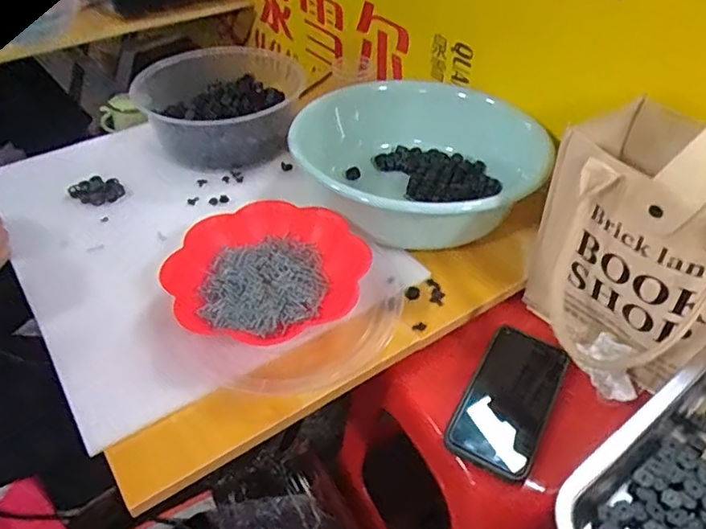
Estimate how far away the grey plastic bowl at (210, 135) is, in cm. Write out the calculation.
Edges: (128, 90), (303, 89)
Actual size ≈ 25.8 cm
Size in the image = √((303 − 128)² + (90 − 89)²) = 175 px
Focal length ≈ 580 px
Depth = focal length × actual size ÷ size in the image = 580 × 25.8 ÷ 175 = 85.5 cm
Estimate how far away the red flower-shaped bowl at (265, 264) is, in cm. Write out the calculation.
Edges: (160, 268), (371, 267)
Actual size ≈ 21.8 cm
Size in the image = √((371 − 160)² + (268 − 267)²) = 211 px
Depth = focal length × actual size ÷ size in the image = 580 × 21.8 ÷ 211 = 59.9 cm
